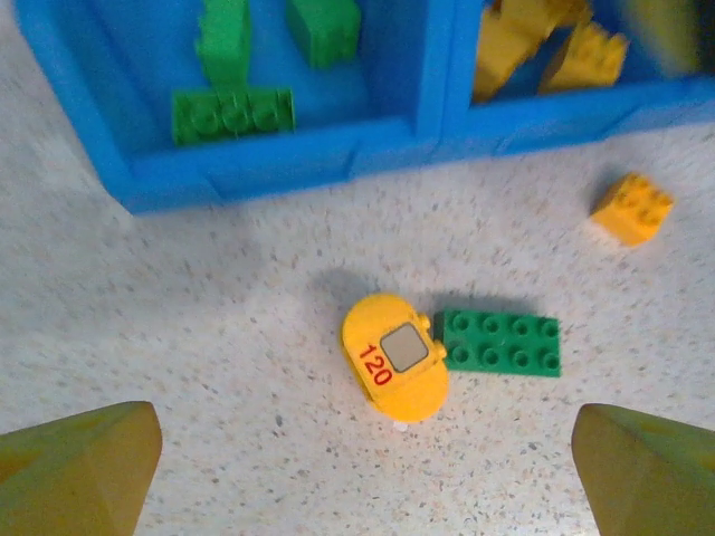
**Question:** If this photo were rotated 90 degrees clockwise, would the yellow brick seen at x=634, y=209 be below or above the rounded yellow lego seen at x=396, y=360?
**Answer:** below

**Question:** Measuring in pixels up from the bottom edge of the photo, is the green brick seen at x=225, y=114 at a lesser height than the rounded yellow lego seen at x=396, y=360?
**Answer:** no

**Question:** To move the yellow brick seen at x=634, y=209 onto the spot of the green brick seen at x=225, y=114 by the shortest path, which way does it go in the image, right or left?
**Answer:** left

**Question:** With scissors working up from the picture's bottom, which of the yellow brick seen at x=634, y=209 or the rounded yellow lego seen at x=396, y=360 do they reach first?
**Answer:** the rounded yellow lego

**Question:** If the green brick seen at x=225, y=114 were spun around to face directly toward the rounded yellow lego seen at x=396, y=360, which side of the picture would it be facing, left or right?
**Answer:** right

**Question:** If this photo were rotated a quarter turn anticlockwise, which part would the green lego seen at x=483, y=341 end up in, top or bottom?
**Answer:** top

